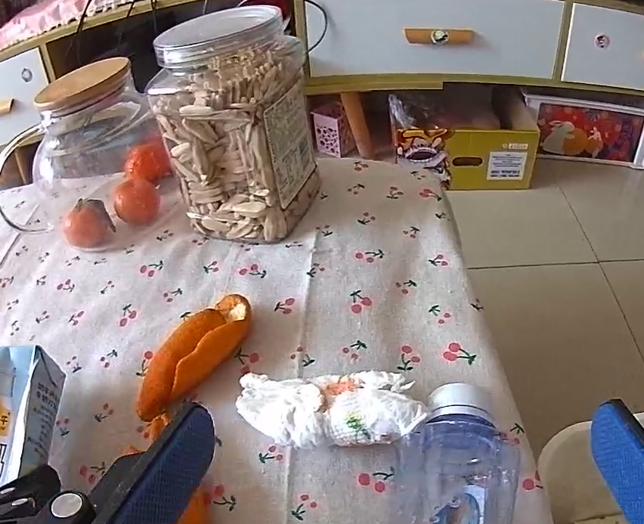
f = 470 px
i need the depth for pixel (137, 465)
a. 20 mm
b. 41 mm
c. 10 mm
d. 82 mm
d.
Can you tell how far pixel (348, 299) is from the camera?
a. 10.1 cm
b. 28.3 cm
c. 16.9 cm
b.
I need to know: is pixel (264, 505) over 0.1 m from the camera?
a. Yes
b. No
a.
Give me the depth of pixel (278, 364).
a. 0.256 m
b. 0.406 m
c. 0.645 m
a.
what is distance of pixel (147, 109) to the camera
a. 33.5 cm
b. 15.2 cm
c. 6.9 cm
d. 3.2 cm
a.
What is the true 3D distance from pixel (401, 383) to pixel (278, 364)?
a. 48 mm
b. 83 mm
b.
